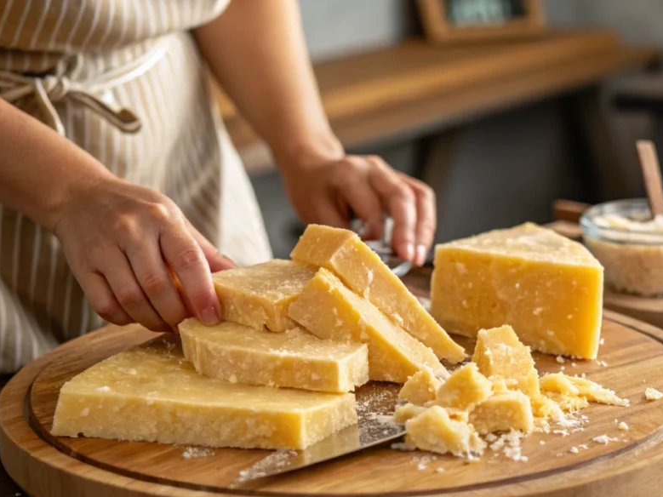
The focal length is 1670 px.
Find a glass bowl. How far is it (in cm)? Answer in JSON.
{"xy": [658, 246], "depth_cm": 130.0}
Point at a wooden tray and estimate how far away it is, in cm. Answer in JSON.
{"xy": [384, 475], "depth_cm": 96.3}
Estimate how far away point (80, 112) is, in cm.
127.3
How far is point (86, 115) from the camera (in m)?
1.276
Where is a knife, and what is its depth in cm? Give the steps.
Pixel: (339, 441)
Edge pixels: (231, 486), (395, 406)
Span in pixels = sqrt((395 - 231)**2 + (486 - 406)**2) = 182 px
Real span ~ 11.0 cm
Depth = focal length * real span / span in pixels = 1670 * 11.0 / 182 = 100.9 cm
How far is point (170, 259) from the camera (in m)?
1.071
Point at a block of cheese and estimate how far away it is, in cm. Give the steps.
Pixel: (192, 406)
Edge pixels: (61, 393), (354, 422)
Span in pixels = sqrt((354 - 61)**2 + (422 - 393)**2) = 294 px
Real span ~ 18.0 cm
Depth = focal length * real span / span in pixels = 1670 * 18.0 / 294 = 102.2 cm
